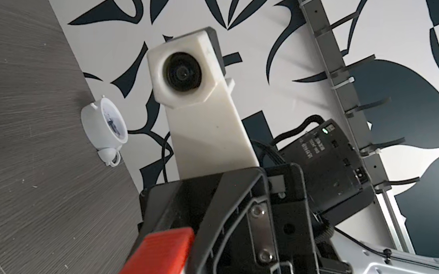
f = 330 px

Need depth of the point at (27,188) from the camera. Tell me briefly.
Around 14.4 inches.
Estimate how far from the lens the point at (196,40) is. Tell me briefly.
6.8 inches or so.
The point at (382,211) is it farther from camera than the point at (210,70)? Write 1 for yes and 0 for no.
1
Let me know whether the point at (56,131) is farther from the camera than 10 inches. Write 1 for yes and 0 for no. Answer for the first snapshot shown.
1
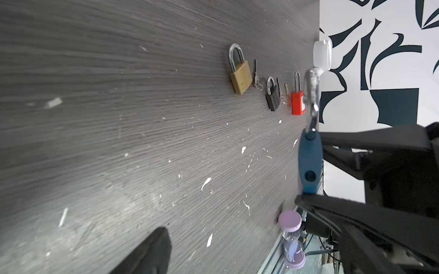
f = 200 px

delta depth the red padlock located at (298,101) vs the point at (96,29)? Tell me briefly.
10.9 inches more distance.
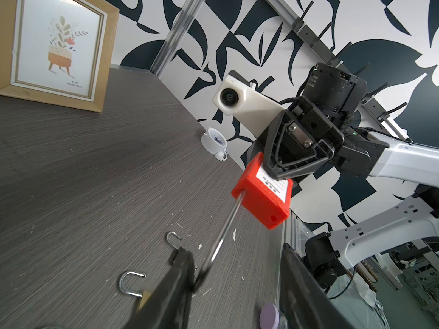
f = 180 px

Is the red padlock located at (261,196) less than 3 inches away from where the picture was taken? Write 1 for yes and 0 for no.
0
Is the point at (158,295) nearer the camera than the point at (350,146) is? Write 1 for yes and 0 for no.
1
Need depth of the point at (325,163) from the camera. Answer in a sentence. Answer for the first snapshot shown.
It's about 9.8 inches away.
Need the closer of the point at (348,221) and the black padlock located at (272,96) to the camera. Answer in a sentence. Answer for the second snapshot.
The point at (348,221) is nearer.
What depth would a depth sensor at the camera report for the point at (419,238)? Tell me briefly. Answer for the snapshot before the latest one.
Around 3.6 inches.
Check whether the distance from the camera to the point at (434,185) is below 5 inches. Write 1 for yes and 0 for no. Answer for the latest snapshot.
0
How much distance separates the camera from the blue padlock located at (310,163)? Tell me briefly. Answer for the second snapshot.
About 4.5 inches.
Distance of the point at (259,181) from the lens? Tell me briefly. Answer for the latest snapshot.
4.8 inches or so.
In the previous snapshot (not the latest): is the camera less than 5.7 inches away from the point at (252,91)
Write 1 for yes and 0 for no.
0
